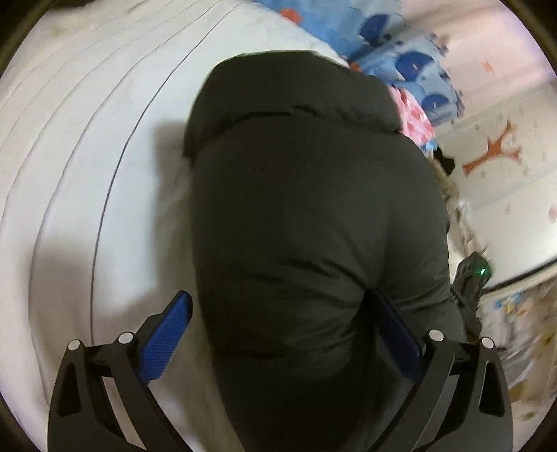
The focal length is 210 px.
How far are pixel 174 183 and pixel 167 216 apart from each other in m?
0.035

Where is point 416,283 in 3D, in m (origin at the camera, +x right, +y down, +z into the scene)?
(0.084, 0.031, 0.108)

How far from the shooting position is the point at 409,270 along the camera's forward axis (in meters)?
0.108

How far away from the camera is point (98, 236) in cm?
12.2

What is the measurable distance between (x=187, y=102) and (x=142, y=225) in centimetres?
18.3

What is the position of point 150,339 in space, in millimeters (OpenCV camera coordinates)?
(-50, 41, 65)

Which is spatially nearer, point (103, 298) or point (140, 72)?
point (103, 298)

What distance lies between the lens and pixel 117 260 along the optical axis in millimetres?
126

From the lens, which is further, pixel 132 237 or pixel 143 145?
pixel 143 145

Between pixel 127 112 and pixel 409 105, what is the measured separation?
110.5 centimetres

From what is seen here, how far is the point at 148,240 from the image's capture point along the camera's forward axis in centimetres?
14.7

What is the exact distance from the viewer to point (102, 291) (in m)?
0.111

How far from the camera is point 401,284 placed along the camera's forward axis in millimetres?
109

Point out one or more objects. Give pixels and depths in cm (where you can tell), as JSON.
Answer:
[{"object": "white striped bed sheet", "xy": [86, 174]}, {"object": "pink checked garment", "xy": [413, 115], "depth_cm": 76.8}, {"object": "black puffer jacket", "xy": [305, 208]}]

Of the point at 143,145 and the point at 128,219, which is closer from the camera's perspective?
the point at 128,219

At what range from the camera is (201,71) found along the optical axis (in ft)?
0.867

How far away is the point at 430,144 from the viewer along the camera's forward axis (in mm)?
827

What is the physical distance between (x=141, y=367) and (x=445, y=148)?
191.8 centimetres
